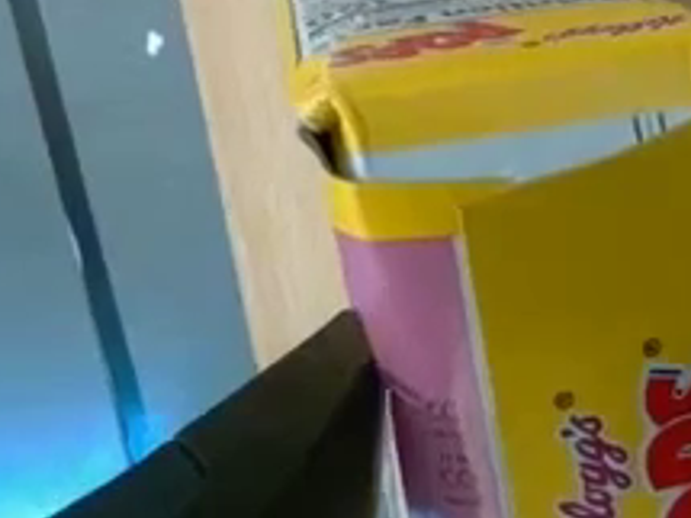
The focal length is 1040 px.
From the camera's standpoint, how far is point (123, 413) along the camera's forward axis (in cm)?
219.8

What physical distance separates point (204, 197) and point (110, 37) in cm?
30.4

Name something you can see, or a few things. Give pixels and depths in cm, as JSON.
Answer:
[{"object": "yellow box", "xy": [544, 333], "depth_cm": 8.4}]

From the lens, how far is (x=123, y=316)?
80.96 inches

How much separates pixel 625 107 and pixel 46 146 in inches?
77.88

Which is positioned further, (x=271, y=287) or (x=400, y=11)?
(x=271, y=287)

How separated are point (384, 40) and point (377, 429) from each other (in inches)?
1.39

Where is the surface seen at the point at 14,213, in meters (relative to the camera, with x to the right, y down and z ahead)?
(-0.637, -0.092, 2.115)

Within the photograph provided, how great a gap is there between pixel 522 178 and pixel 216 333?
1865mm

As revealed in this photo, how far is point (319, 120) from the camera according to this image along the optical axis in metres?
0.083

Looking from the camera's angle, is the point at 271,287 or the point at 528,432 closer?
the point at 528,432

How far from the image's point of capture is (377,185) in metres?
0.082

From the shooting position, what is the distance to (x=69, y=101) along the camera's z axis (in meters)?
1.878

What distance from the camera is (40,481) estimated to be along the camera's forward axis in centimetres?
251.6

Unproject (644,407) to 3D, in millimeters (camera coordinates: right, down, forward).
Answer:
(25, 12, 86)

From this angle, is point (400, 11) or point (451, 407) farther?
point (400, 11)

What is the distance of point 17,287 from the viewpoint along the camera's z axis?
222.0cm

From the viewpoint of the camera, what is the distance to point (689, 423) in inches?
3.43
